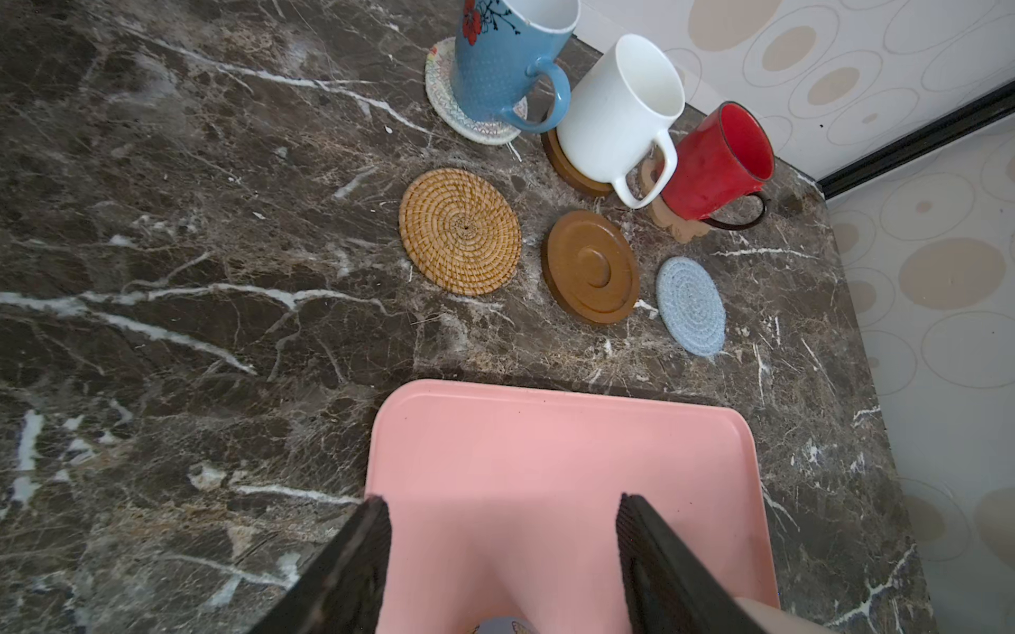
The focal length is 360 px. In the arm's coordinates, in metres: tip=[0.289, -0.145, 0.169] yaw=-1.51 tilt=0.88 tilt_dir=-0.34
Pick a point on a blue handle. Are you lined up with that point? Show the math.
Blue handle: at (544, 67)
Where the gripper would land if lowered vertically: (392, 479)
Offset right in the image ≈ 0.067 m
Offset up in the image ≈ 0.264 m
Image right, in the arm's axes = (cos(yaw), sin(yaw)) = (cos(-1.51), sin(-1.51)) = (0.061, -0.998)
Image up, in the arm's axes = (-sin(yaw), cos(yaw)) = (0.998, 0.061)
Move = offset right · image right + offset up · image up = 0.067 · (0.061, -0.998) + 0.264 · (0.998, 0.061) = (0.268, -0.051) m
Target = tip + move = (0.289, -0.145) + (0.268, -0.051) = (0.557, -0.196) m
Distance to move = √(0.268² + (-0.051)²) = 0.273 m
Lined up (within 0.02 m)? 0.273 ≥ 0.02, so no
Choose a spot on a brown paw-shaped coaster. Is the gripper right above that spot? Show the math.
Brown paw-shaped coaster: at (685, 230)
Where the gripper would land if lowered vertically: (392, 479)
Offset right in the image ≈ 0.318 m
Offset up in the image ≈ 0.248 m
Image right, in the arm's axes = (cos(yaw), sin(yaw)) = (cos(-1.51), sin(-1.51)) = (0.061, -0.998)
Image up, in the arm's axes = (-sin(yaw), cos(yaw)) = (0.998, 0.061)
Move = offset right · image right + offset up · image up = 0.318 · (0.061, -0.998) + 0.248 · (0.998, 0.061) = (0.267, -0.302) m
Target = tip + move = (0.289, -0.145) + (0.267, -0.302) = (0.556, -0.447) m
Distance to move = √(0.267² + (-0.302)²) = 0.403 m
Lined up (within 0.02 m)? 0.403 ≥ 0.02, so no
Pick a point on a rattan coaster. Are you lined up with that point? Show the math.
Rattan coaster: at (460, 230)
Where the gripper would land if lowered vertically: (392, 479)
Offset right in the image ≈ 0.037 m
Offset up in the image ≈ 0.178 m
Image right, in the arm's axes = (cos(yaw), sin(yaw)) = (cos(-1.51), sin(-1.51)) = (0.061, -0.998)
Image up, in the arm's axes = (-sin(yaw), cos(yaw)) = (0.998, 0.061)
Move = offset right · image right + offset up · image up = 0.037 · (0.061, -0.998) + 0.178 · (0.998, 0.061) = (0.180, -0.026) m
Target = tip + move = (0.289, -0.145) + (0.180, -0.026) = (0.469, -0.171) m
Distance to move = √(0.180² + (-0.026)²) = 0.182 m
Lined up (within 0.02 m)? 0.182 ≥ 0.02, so no
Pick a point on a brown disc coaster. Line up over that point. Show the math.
Brown disc coaster: at (590, 265)
Where the gripper would land if lowered vertically: (392, 479)
Offset right in the image ≈ 0.170 m
Offset up in the image ≈ 0.174 m
Image right, in the arm's axes = (cos(yaw), sin(yaw)) = (cos(-1.51), sin(-1.51)) = (0.061, -0.998)
Image up, in the arm's axes = (-sin(yaw), cos(yaw)) = (0.998, 0.061)
Move = offset right · image right + offset up · image up = 0.170 · (0.061, -0.998) + 0.174 · (0.998, 0.061) = (0.184, -0.159) m
Target = tip + move = (0.289, -0.145) + (0.184, -0.159) = (0.473, -0.304) m
Distance to move = √(0.184² + (-0.159)²) = 0.243 m
Already lined up (within 0.02 m)? 0.243 ≥ 0.02, so no
